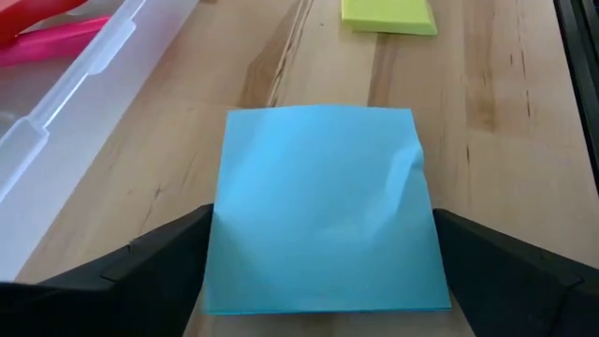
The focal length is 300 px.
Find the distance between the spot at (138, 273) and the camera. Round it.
6 centimeters
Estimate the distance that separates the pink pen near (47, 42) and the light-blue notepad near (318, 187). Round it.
12 centimeters
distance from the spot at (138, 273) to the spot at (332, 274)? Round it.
5 centimeters
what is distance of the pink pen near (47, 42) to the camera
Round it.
12 centimeters
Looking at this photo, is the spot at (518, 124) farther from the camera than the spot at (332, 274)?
yes
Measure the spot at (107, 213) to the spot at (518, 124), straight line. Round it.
15 centimeters
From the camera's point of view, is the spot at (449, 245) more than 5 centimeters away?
yes
